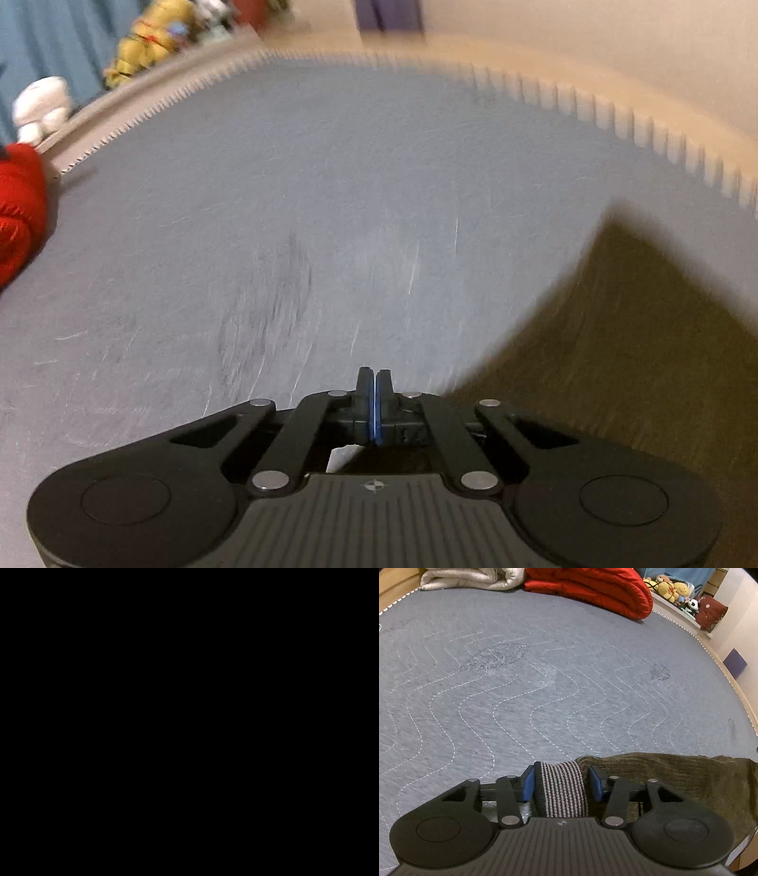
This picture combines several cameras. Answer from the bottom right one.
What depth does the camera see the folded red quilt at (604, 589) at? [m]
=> 0.570
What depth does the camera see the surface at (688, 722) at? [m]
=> 0.384
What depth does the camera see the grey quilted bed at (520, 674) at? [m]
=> 0.321
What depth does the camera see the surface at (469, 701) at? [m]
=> 0.259
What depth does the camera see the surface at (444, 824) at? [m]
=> 0.049
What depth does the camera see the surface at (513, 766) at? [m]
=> 0.225
